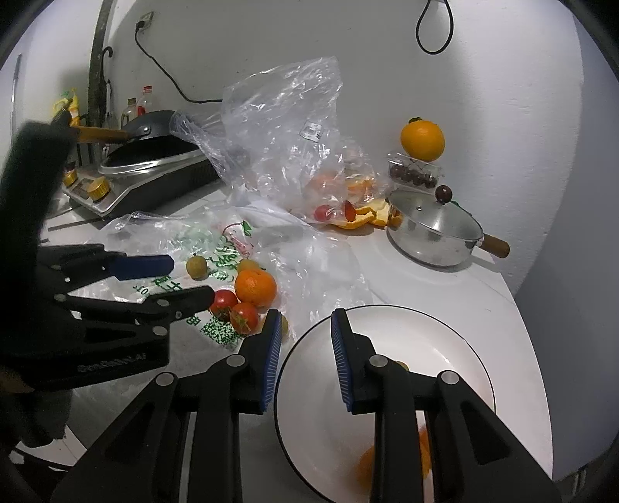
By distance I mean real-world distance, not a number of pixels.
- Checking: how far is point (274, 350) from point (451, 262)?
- As the crow flies, point (274, 350) to point (451, 262) is 305 millimeters.
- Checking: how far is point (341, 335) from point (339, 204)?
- As the crow flies, point (341, 335) to point (339, 204) is 286 millimeters.
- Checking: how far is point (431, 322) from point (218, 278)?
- As the crow flies, point (431, 322) to point (218, 278) is 225 millimeters.
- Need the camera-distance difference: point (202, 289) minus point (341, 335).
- Subtracting the depth of point (341, 335) from that of point (202, 289) gives 56 millimeters.
